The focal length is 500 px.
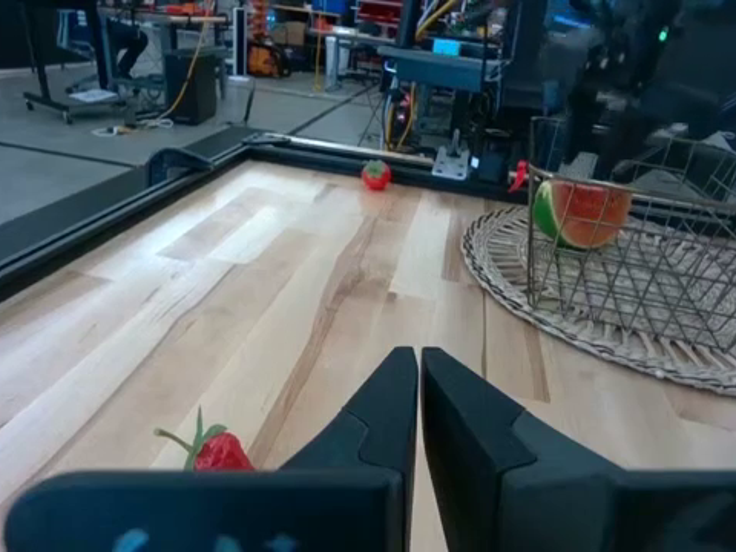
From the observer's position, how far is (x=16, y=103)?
2.854 metres

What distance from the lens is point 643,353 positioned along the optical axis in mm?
335

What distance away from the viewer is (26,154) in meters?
2.295

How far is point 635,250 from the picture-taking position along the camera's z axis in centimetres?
47.2

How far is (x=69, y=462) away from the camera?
0.733 ft

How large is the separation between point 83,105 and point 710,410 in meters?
3.404

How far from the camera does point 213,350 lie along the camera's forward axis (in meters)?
0.292

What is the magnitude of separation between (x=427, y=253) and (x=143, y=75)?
3569mm

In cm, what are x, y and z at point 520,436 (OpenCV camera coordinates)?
(2.0, 2.1, 6.5)

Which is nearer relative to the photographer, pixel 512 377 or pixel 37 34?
pixel 512 377

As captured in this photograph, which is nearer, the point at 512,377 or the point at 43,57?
the point at 512,377

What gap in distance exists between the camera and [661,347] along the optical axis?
13.47 inches

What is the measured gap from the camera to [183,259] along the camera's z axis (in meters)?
0.366

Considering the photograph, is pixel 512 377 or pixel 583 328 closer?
pixel 512 377

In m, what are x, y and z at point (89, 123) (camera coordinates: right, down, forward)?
(-1.531, -0.840, 2.739)

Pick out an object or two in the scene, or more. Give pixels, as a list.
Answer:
- slice (583,213)

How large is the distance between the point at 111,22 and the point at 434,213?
11.841ft

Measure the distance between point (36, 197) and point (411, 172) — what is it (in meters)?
1.980
